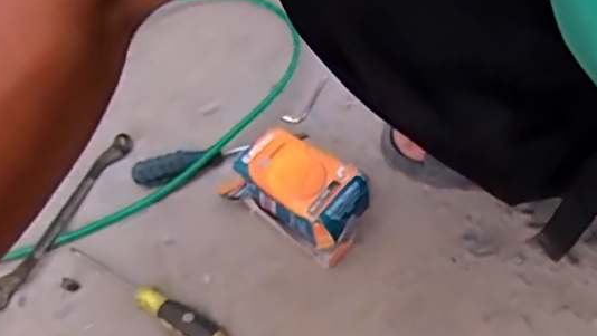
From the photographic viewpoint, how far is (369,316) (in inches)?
24.16

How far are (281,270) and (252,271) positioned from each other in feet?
0.099

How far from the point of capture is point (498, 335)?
1.954ft

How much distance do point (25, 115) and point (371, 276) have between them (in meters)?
0.456

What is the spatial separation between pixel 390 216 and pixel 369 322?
112 mm

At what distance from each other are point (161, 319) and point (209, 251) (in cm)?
8.8

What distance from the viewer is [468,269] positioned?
630 mm

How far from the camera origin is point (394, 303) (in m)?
0.618

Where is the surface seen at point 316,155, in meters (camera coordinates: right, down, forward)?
(0.018, -0.012, 0.641)

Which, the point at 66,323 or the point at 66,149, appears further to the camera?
the point at 66,323

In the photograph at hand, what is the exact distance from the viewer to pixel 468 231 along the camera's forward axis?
25.61 inches

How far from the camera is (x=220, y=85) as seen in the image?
0.793 m

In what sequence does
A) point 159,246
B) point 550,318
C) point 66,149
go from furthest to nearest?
point 159,246 > point 550,318 > point 66,149

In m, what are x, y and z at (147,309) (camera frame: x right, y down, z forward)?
(-0.148, 0.138, 0.637)

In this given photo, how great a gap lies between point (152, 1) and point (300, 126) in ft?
1.549

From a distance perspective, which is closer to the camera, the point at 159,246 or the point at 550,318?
the point at 550,318

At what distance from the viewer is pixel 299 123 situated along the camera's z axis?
74.3cm

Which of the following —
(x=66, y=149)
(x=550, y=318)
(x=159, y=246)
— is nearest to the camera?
(x=66, y=149)

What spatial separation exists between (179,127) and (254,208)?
146 mm

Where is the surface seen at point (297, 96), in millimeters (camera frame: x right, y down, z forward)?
(-1, -83, 748)

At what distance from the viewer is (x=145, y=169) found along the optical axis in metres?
0.706

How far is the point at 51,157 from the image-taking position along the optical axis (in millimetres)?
249

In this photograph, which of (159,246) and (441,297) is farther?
(159,246)
